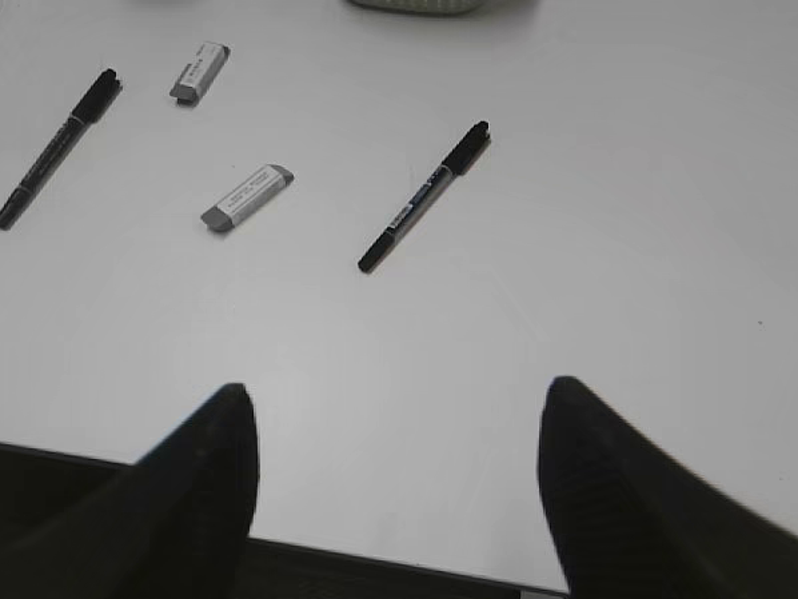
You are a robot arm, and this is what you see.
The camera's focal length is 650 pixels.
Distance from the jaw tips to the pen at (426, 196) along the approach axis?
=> 29.8 centimeters
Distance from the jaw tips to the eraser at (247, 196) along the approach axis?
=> 29.9 centimeters
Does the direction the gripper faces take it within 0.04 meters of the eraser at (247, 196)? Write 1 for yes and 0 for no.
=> 0
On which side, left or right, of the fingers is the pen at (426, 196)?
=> right
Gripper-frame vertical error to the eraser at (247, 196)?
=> down: 3.9 centimeters
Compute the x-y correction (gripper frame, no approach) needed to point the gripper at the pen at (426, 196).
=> right: 2.1 centimeters; down: 3.9 centimeters
